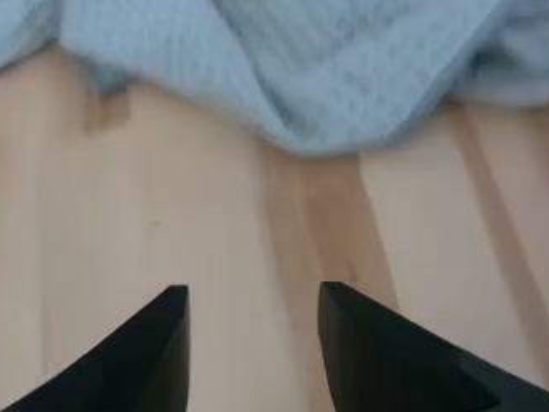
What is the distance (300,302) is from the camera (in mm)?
196

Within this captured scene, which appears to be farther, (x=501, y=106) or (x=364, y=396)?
(x=501, y=106)

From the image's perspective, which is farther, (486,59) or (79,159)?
(79,159)

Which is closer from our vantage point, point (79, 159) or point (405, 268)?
point (405, 268)

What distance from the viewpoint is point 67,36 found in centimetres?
23.3

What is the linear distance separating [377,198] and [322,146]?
0.092 ft

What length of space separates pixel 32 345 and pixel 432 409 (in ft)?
0.585

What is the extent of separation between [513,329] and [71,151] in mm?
186

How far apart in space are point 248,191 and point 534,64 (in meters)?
0.114

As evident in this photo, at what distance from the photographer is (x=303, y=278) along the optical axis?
0.654ft

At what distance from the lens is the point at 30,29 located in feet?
0.818

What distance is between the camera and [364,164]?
0.704 feet

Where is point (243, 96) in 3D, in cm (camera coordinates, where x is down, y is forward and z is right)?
(-4.2, 21.0, -1.3)

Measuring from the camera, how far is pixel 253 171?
0.718 feet

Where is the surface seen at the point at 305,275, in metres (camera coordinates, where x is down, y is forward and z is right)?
(0.025, 0.200, 0.010)

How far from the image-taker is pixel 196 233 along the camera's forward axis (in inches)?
8.32

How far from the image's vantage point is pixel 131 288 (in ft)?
0.673

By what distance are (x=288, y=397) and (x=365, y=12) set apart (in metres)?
0.146

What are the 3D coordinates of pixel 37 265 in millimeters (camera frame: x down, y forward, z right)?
(25, 214, -98)

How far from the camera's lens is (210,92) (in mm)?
216

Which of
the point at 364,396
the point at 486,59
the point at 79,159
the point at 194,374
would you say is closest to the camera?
the point at 364,396

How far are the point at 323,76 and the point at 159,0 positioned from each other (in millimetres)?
79

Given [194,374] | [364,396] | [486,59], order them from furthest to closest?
[486,59] > [194,374] > [364,396]
